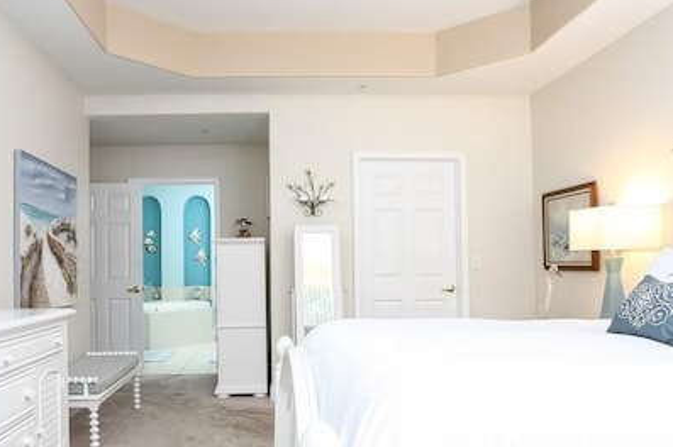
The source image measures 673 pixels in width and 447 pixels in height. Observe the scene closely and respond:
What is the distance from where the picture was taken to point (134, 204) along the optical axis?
17.0 feet

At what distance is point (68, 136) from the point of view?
12.3 ft

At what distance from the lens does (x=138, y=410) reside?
3.60 meters

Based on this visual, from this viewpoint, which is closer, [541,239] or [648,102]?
[648,102]

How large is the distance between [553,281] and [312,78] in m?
2.53

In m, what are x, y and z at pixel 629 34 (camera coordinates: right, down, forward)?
(1.78, -1.15, 3.45)

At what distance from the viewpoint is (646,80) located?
3292 millimetres

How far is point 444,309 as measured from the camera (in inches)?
176

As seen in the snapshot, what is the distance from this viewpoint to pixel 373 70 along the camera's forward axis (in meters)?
4.05

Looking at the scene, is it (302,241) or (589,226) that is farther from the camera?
(302,241)

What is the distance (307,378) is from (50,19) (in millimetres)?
2582

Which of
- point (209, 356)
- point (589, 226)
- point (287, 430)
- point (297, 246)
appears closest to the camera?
point (287, 430)

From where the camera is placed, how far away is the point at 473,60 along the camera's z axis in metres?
3.95

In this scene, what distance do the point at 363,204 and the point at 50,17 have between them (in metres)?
2.66

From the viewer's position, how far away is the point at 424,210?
4547 mm

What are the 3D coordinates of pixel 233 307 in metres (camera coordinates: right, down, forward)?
(-0.92, 0.74, 4.28)

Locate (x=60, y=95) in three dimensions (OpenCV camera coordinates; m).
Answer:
(-2.06, -0.94, 3.59)

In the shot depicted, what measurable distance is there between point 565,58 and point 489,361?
3.16m

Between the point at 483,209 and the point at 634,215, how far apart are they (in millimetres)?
1603

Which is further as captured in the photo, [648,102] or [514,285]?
[514,285]

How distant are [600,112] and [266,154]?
10.5 ft

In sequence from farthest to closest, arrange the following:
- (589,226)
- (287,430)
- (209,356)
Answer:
(209,356), (589,226), (287,430)

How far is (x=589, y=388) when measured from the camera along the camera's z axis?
1160 mm
